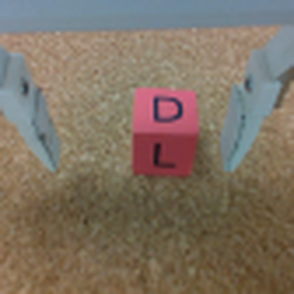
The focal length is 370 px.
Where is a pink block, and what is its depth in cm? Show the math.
Location: (166, 124)
Endpoints: (166, 89), (166, 173)
Span in the image = 173 - 89 = 84 px
Physical span ~ 4.6 cm
Distance = focal length * physical span / span in the image = 370 * 4.6 / 84 = 20.3 cm
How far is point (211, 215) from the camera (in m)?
0.196
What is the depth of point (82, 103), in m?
0.246
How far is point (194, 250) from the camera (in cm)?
18.4
